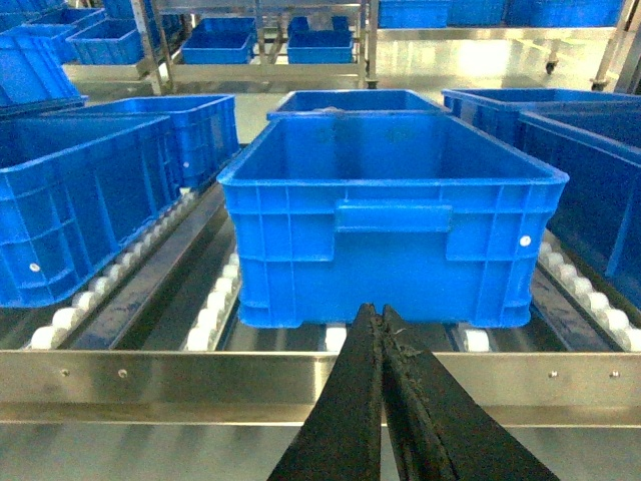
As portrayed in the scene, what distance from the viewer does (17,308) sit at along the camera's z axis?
0.49m

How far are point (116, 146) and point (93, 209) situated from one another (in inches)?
4.42

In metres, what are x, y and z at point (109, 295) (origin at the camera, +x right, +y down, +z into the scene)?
(-0.291, 0.062, 0.535)

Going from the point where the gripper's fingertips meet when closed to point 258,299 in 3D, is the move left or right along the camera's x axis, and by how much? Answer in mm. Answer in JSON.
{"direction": "left", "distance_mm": 79}

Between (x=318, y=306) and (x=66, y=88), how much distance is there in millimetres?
1141

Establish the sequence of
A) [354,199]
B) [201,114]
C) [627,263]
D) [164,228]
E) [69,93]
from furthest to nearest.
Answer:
[69,93]
[201,114]
[164,228]
[627,263]
[354,199]

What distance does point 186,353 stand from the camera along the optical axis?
372 mm

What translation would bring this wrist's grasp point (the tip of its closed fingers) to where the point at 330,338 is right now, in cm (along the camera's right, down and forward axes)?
(-0.6, 7.1, 32.1)

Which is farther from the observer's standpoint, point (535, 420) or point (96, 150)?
point (96, 150)

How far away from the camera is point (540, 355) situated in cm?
36.4

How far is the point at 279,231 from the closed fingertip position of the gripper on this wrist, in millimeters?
283

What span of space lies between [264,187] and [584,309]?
0.41 meters

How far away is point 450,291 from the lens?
40.7 centimetres

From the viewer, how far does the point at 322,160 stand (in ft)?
2.51

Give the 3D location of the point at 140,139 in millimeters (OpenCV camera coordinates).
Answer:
(-311, -182, 666)

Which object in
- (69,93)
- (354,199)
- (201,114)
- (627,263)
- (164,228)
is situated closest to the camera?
(354,199)

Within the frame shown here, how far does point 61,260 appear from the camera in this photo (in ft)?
1.58

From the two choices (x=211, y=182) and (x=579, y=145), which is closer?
(x=579, y=145)

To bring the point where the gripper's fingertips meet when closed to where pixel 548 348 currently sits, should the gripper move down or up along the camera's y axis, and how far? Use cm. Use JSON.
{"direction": "down", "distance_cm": 7.9}

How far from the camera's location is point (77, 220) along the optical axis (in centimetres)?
50.0

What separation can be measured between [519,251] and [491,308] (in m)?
0.07

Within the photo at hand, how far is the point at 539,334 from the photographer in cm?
42.7

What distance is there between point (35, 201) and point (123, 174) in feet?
0.63

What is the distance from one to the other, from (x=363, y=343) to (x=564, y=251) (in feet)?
2.27

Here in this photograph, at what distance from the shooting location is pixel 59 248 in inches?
18.74

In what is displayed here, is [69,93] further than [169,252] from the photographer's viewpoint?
Yes

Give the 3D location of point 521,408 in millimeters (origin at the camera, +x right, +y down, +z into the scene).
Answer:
(195, 160, 400)
